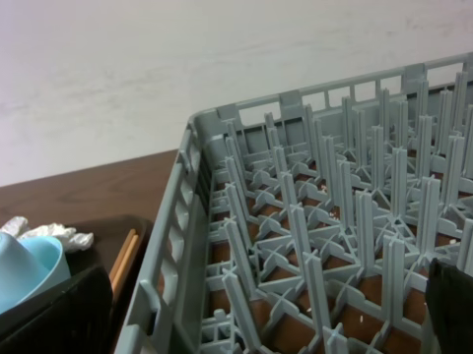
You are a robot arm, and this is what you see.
**Question:** Sliding the cup at pixel (x=4, y=270) toward the chopsticks at pixel (x=123, y=258)? Push it right or left, as the camera sees it?
A) right B) left
**Answer:** A

**Question:** Suppose the left side of the image were blacked out. Would the chopsticks at pixel (x=123, y=258) be hidden?
A) no B) yes
**Answer:** B

